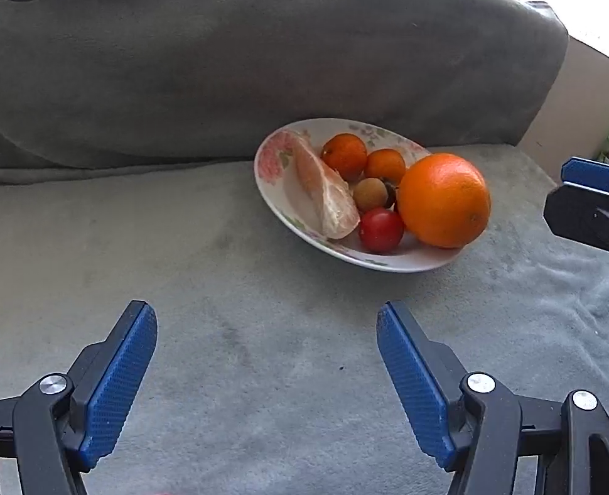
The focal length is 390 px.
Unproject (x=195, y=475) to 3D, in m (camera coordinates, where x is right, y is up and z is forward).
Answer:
(-0.049, -0.111, 0.157)

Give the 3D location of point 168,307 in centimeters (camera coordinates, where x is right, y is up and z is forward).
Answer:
(-8.0, -3.7, 21.7)

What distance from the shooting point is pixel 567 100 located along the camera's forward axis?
474 mm

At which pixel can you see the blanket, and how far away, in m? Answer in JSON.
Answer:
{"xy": [275, 385], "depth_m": 0.200}

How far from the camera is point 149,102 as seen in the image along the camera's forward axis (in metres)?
0.25

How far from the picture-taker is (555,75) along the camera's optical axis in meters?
0.39

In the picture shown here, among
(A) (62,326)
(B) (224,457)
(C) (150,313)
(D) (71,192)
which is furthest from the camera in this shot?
(D) (71,192)

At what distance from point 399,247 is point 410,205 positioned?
1.73 inches

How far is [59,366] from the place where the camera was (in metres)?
0.17

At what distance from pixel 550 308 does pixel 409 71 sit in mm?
247

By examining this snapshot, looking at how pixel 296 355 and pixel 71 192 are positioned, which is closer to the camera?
pixel 296 355

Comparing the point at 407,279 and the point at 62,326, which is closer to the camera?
the point at 62,326

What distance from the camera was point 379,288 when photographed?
260mm

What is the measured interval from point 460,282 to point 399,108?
0.18 m

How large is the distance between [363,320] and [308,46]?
204mm

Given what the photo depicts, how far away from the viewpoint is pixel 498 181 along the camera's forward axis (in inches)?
15.47

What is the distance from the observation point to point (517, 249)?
12.53 inches

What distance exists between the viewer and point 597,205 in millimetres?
102
